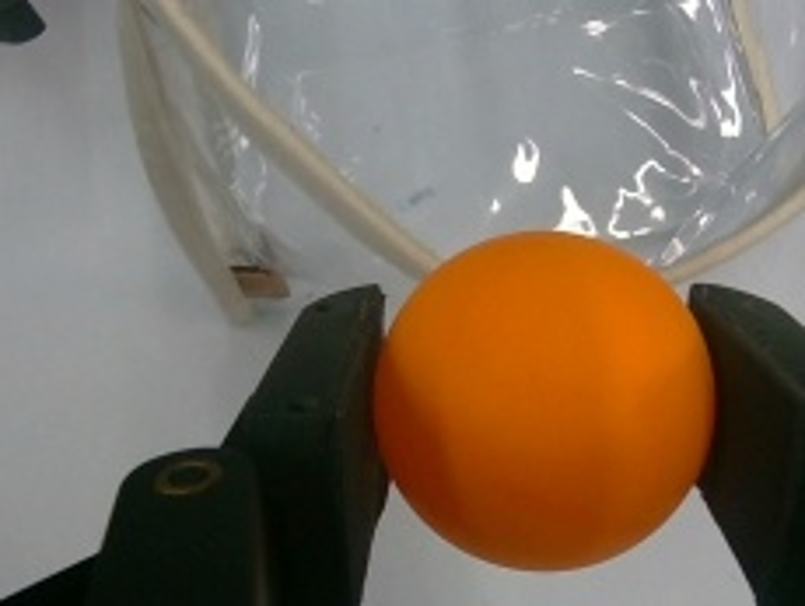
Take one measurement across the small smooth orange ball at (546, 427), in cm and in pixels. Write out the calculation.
Real span ≈ 4.3 cm
Edge pixels: (546, 232), (546, 569)
Span in the image = 569 − 232 = 337 px
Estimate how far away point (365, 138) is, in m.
0.33
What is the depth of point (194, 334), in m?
0.33
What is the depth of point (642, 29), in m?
0.33
